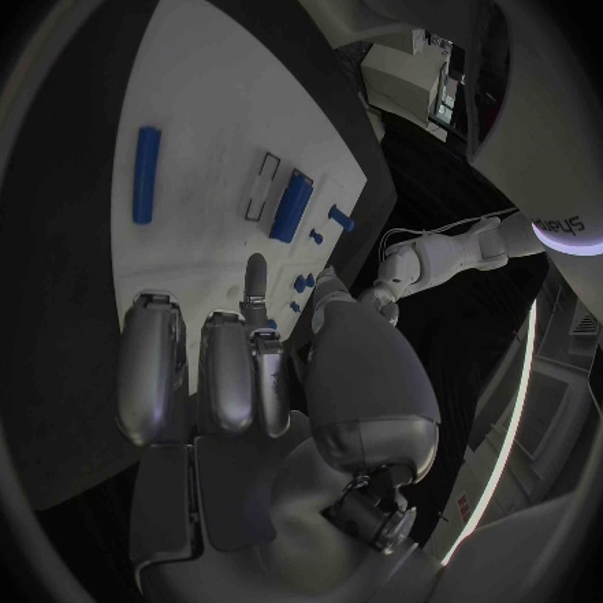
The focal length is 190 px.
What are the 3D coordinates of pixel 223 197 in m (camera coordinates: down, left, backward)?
(-0.073, 0.066, -0.142)

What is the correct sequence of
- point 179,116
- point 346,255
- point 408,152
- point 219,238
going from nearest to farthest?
point 179,116 → point 219,238 → point 346,255 → point 408,152

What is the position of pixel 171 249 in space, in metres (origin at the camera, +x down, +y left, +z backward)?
(-0.035, 0.107, -0.128)

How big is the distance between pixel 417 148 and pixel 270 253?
145.3 cm

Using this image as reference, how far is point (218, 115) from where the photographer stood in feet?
0.323

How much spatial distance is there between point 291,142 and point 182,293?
0.164 metres

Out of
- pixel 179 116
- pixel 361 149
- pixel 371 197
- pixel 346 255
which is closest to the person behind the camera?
pixel 179 116

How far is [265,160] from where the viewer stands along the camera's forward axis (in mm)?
151

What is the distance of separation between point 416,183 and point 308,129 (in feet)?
4.246

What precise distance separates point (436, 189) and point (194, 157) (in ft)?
4.700

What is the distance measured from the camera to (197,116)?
3.49 inches

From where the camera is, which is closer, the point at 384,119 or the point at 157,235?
the point at 157,235

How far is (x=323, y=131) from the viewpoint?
18.3 cm

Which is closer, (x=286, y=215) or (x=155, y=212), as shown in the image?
(x=155, y=212)

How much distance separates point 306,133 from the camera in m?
0.168

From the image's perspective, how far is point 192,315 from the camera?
183 mm

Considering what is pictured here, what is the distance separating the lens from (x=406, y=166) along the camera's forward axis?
3.539 ft

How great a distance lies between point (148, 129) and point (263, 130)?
9.5 centimetres

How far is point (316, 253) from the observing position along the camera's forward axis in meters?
0.339

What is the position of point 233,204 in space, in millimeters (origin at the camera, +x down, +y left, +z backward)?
(-72, 61, -153)

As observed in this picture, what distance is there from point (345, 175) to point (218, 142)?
21.6 centimetres

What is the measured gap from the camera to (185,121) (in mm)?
84

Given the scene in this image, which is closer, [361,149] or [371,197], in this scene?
[361,149]
